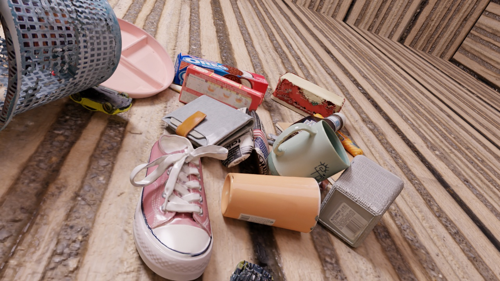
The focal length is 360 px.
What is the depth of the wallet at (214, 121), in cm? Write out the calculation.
Edge pixels: (162, 118), (254, 122)
Actual size: about 15.3 cm
Size in the image = sqrt((254 - 162)^2 + (122 - 118)^2) = 92 px
Depth = focal length * actual size / size in the image = 360 * 15.3 / 92 = 59.9 cm
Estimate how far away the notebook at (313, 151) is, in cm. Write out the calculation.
Edge pixels: (267, 160), (349, 160)
Actual size: about 17.1 cm
Size in the image = 349 - 267 = 82 px
Depth = focal length * actual size / size in the image = 360 * 17.1 / 82 = 75.1 cm
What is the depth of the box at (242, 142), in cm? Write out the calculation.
Edge pixels: (256, 113), (256, 170)
Actual size: about 10.2 cm
Size in the image = 170 - 113 = 57 px
Depth = focal length * actual size / size in the image = 360 * 10.2 / 57 = 64.4 cm
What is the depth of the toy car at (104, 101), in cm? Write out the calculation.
Edge pixels: (70, 95), (130, 108)
Actual size: about 9.9 cm
Size in the image = sqrt((130 - 70)^2 + (108 - 95)^2) = 61 px
Depth = focal length * actual size / size in the image = 360 * 9.9 / 61 = 58.4 cm
